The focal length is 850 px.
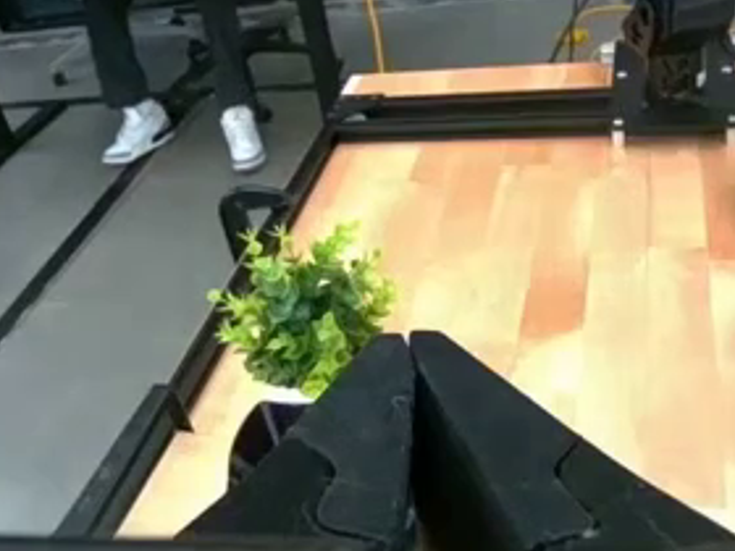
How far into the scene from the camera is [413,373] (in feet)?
0.304

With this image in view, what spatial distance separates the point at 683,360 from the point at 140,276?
1712mm

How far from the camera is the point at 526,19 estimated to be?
304.3 cm

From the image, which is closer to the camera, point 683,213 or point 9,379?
point 683,213

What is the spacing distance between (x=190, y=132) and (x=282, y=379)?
233.4 centimetres

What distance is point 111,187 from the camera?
2531 mm

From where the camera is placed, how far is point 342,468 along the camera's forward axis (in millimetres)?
69

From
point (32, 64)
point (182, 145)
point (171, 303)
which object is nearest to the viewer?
point (171, 303)

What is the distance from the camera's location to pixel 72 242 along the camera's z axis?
2.297 meters

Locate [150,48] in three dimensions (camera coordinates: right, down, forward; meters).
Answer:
(-0.857, -0.897, 3.271)

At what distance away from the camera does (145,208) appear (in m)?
2.410

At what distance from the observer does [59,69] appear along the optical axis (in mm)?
3370

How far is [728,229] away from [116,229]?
1.905 metres

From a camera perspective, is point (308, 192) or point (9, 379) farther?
point (9, 379)

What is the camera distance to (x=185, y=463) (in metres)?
0.606

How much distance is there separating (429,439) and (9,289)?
2295 mm

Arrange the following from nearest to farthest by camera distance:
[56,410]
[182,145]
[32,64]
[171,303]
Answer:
[56,410], [171,303], [182,145], [32,64]

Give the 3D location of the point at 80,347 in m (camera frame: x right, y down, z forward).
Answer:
(-0.664, 0.165, 1.940)

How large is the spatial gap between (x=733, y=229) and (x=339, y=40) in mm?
2639

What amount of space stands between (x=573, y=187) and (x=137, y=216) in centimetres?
177.8

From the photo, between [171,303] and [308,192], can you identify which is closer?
[308,192]

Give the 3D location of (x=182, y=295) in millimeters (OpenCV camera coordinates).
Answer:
(-448, 46, 2037)

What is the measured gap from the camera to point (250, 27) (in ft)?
9.850
